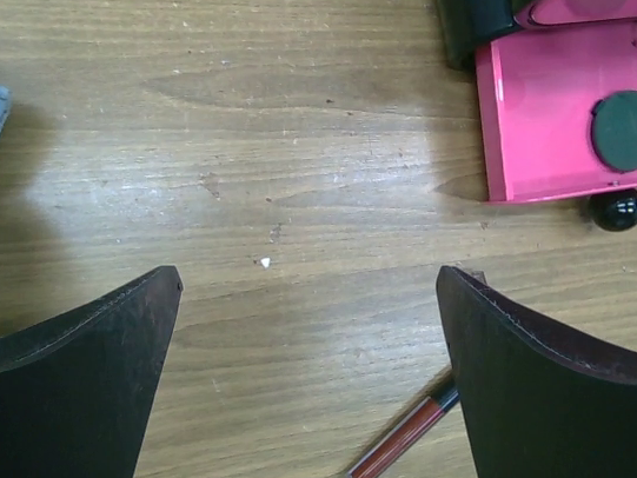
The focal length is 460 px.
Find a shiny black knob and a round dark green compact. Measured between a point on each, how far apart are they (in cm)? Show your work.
Shiny black knob: pixel (618, 210), depth ≈ 27.5 cm
Round dark green compact: pixel (625, 130), depth ≈ 29.8 cm
Offset across the image ≈ 5.7 cm
Depth offset = 29.8 − 27.5 = 2.3 cm
Straight-line distance = √(offset across the image² + depth offset²) = √(5.7² + 2.3²) = 6.1 cm
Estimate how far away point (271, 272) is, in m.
0.258
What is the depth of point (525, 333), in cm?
9.0
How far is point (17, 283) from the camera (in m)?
0.228
